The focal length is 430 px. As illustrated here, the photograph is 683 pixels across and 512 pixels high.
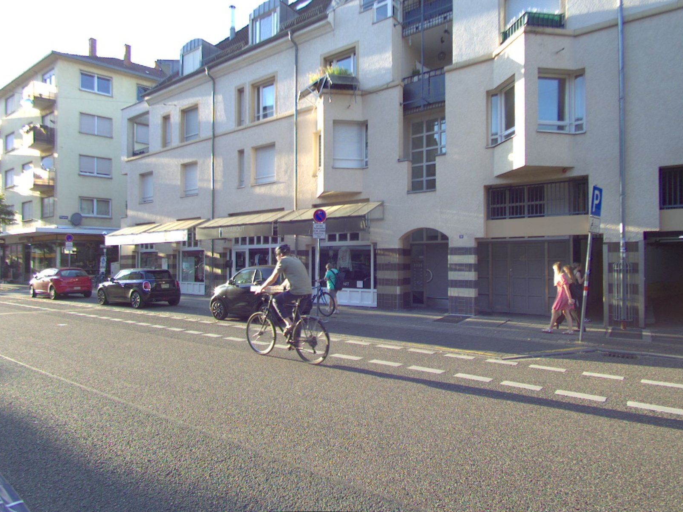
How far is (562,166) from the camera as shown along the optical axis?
11.5 m

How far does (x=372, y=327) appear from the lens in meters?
10.9

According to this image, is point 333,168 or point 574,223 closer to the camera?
point 574,223

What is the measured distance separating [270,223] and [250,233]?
1.77 m

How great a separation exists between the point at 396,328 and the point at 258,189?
9.88 metres

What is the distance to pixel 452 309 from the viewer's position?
13.2m

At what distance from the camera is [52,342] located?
25.5ft

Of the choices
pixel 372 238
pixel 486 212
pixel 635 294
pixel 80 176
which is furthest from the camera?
pixel 80 176

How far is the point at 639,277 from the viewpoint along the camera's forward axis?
1064cm

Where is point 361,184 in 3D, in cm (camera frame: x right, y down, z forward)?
(70, -243, 1505)

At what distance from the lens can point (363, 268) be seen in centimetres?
2455

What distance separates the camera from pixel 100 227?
31.4 m

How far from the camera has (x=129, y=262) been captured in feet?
78.0

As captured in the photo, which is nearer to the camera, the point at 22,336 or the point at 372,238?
the point at 22,336

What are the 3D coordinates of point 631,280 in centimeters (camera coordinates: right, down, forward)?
(698, 58, 1070)

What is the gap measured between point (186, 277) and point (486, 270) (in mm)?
14521

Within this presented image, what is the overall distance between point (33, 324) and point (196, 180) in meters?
11.9

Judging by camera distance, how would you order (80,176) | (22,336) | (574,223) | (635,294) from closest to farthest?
(22,336) < (635,294) < (574,223) < (80,176)

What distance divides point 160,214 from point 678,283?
25.4m

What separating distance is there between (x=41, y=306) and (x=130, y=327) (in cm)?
837

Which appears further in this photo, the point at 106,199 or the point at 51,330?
the point at 106,199

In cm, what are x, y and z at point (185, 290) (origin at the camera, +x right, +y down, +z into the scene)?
(-789, 172, 2114)

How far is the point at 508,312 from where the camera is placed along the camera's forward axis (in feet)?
44.9
